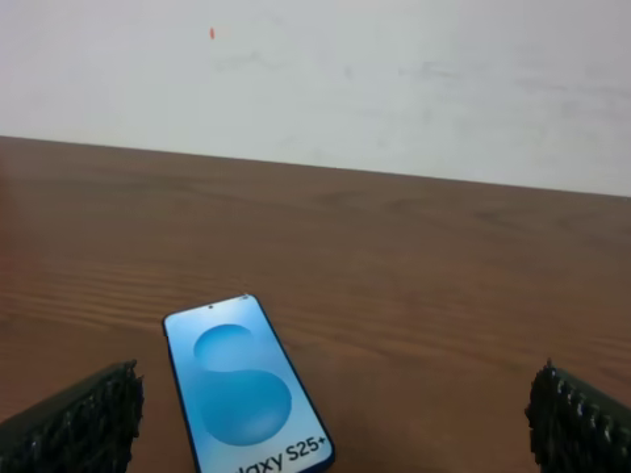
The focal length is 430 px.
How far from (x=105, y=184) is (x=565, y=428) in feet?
1.848

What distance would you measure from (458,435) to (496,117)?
43.7 cm

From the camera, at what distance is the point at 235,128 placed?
609 mm

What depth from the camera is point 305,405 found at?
0.885 feet

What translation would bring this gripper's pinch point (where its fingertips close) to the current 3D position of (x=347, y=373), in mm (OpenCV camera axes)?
(19, 64, 209)

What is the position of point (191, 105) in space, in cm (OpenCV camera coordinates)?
(-17.1, -18.1, 60.1)

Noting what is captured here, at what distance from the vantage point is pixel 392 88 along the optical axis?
0.555m

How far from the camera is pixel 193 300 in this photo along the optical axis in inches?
14.35

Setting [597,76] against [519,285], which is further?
[597,76]

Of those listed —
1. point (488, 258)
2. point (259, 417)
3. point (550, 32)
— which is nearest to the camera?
point (259, 417)

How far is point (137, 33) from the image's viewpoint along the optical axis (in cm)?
56.2

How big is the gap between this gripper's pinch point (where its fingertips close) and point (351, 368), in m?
0.222

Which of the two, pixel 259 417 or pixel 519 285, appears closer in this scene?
pixel 259 417

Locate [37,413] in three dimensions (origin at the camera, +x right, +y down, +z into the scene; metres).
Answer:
(-0.045, 0.029, 0.071)

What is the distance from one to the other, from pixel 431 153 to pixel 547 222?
0.587 feet

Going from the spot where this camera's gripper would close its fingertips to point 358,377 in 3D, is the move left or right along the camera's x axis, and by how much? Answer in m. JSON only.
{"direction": "right", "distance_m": 0.026}

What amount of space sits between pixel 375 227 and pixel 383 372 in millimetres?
202

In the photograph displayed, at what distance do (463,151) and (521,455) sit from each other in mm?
426

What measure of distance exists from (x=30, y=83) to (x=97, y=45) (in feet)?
0.403

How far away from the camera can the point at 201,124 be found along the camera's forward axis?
2.008 feet

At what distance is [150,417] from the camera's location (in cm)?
26.9

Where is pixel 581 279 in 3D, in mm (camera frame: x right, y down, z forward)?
(267, 43, 411)

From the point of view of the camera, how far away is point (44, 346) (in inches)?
12.42

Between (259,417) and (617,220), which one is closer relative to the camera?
(259,417)

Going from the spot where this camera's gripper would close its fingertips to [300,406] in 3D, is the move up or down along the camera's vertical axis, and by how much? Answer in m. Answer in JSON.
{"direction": "down", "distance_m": 0.073}

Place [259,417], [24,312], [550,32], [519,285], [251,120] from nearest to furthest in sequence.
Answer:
[259,417] < [24,312] < [519,285] < [550,32] < [251,120]

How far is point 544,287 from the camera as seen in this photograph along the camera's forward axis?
398 mm
